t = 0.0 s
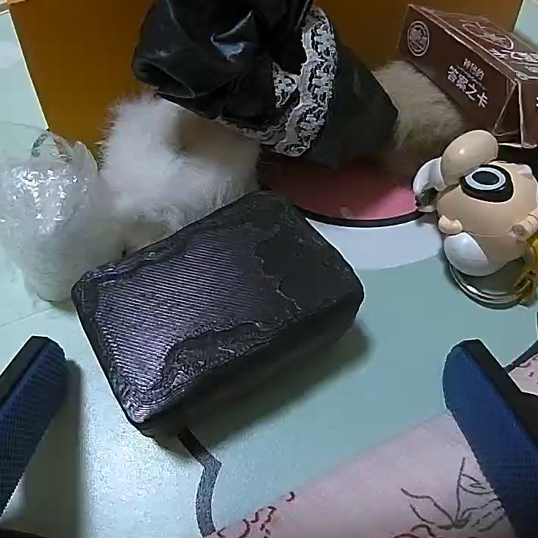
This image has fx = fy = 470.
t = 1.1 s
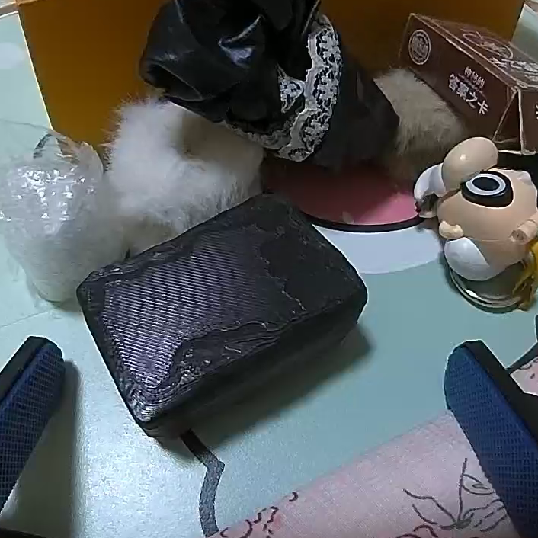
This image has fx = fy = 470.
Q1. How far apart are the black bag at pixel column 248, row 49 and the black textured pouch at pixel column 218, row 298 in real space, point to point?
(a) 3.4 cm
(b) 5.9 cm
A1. b

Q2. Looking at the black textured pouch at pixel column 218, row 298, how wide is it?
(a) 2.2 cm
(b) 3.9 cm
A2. b

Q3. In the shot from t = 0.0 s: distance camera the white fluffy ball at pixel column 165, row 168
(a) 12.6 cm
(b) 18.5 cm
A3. a

